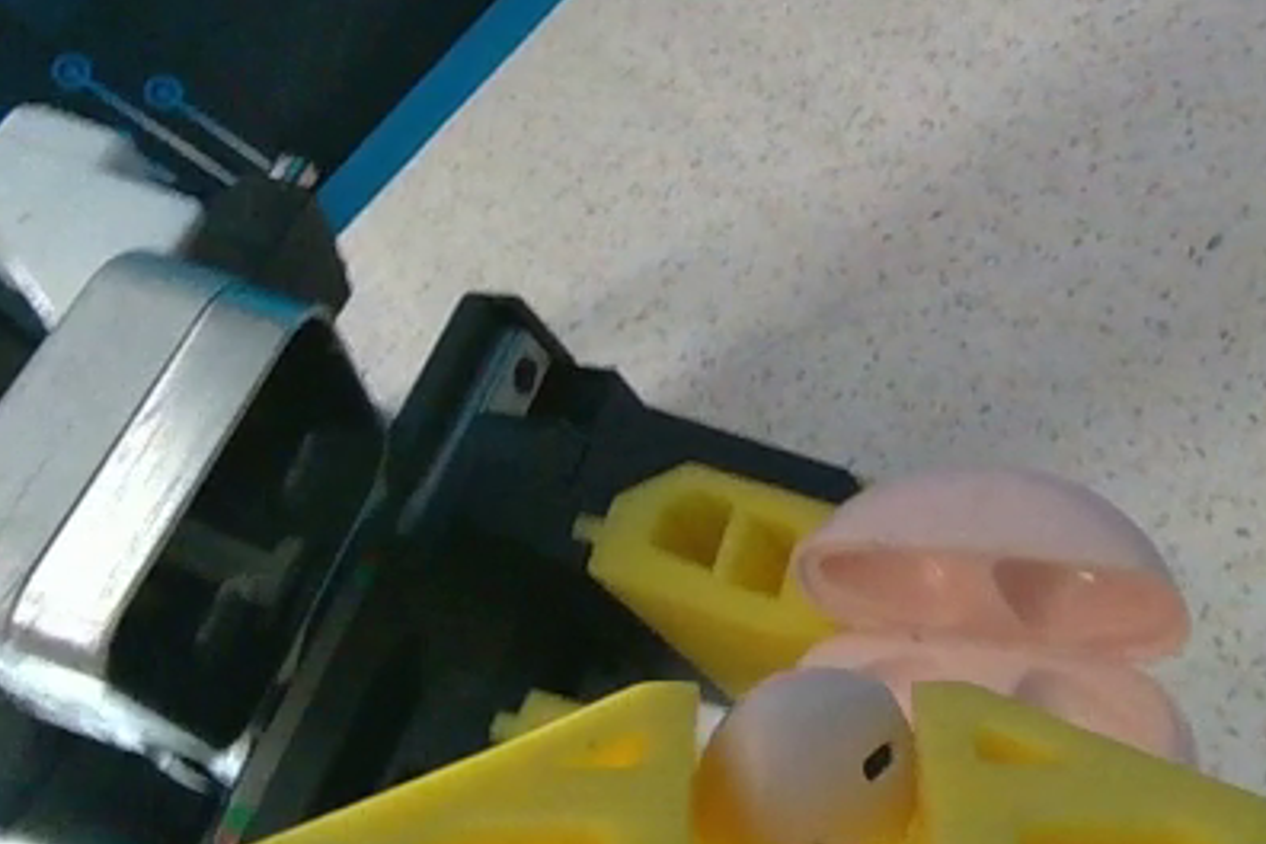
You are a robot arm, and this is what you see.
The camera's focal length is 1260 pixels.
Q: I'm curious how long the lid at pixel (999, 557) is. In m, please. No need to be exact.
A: 0.04 m
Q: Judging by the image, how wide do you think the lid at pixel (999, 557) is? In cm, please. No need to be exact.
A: 2 cm
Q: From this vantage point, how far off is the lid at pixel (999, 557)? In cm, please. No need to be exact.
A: 14 cm
